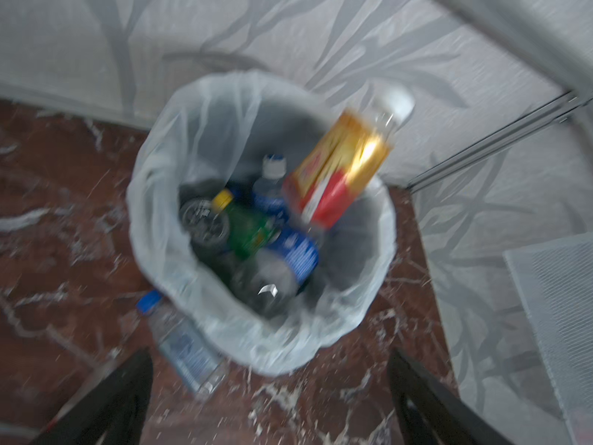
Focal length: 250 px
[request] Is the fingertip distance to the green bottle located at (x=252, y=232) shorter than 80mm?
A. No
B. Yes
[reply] A
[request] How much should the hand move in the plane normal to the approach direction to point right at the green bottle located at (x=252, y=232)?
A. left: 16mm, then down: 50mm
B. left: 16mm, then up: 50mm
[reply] A
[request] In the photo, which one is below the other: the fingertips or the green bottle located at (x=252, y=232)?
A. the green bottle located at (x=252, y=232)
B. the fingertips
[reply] B
